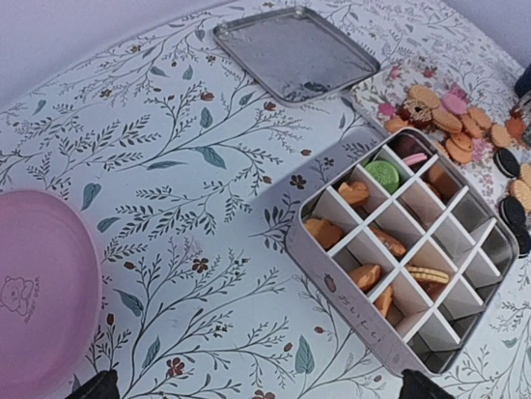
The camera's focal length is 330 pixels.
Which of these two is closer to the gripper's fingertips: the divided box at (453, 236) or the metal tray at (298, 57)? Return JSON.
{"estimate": "divided box"}
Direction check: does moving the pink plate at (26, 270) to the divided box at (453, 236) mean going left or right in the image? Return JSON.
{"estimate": "right"}
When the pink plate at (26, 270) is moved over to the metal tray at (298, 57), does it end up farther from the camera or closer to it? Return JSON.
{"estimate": "farther"}
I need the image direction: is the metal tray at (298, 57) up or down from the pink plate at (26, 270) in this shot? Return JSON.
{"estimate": "up"}
